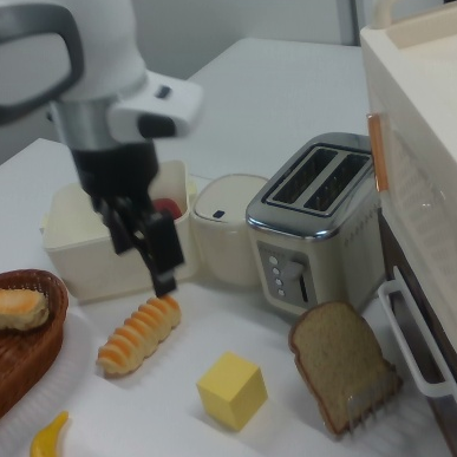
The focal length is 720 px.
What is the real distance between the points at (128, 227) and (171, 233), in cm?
4.8
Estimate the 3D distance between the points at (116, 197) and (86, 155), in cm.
4.6
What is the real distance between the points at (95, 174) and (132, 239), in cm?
7.4
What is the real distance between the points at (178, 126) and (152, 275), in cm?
16.0
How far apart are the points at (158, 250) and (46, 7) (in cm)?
23.0
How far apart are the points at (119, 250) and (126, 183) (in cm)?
14.7
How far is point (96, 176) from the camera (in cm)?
61.9
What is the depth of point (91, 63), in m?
0.557
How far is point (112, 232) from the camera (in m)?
0.736
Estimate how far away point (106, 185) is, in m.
0.623
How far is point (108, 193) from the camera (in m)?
0.627
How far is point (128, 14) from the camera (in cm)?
56.8
